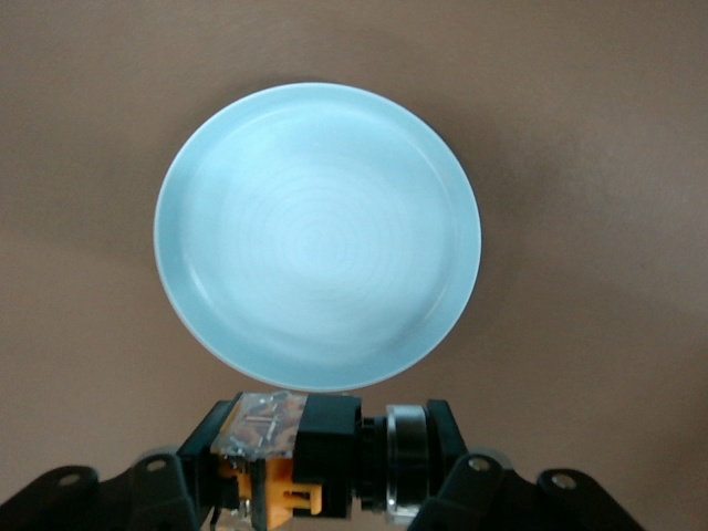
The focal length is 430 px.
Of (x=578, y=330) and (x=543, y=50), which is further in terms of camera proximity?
(x=578, y=330)

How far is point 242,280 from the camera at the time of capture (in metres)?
0.26

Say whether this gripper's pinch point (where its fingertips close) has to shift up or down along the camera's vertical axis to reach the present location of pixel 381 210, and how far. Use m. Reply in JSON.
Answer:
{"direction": "up", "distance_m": 0.097}

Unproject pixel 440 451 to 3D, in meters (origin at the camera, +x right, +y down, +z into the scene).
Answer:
(0.024, 0.052, 0.123)

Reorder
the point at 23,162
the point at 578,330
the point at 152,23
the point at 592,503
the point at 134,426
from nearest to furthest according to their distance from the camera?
the point at 592,503 → the point at 152,23 → the point at 23,162 → the point at 578,330 → the point at 134,426

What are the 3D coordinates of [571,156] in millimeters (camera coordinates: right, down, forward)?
(123, -65, 245)

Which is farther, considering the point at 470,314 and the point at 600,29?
the point at 470,314

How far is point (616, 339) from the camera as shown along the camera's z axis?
0.29 m

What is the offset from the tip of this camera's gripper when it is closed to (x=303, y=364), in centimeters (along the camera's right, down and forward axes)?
(-2.5, 0.0, 12.0)

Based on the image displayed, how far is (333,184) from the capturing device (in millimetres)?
242

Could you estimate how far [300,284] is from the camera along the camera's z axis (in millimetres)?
265

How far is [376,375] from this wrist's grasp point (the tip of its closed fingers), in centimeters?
11.7

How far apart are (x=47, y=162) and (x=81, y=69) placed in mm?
57

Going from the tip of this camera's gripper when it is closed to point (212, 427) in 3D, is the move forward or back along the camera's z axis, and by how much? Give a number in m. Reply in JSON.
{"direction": "back", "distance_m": 0.030}

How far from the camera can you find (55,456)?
1.066ft

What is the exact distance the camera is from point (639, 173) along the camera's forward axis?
0.816 feet

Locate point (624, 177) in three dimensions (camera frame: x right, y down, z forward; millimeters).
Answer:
(157, -54, 250)

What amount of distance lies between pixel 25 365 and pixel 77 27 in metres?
0.22

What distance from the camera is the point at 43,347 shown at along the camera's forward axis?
28.8 centimetres

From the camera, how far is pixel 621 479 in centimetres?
34.2

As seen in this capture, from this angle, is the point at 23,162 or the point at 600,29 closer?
the point at 600,29

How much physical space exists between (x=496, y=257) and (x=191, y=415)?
0.24m

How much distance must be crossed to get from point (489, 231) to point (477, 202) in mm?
20

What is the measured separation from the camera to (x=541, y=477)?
0.348 ft

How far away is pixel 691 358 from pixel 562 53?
0.23 meters

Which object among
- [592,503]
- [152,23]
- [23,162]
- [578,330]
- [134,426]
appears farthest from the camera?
[134,426]

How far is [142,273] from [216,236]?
0.06 metres
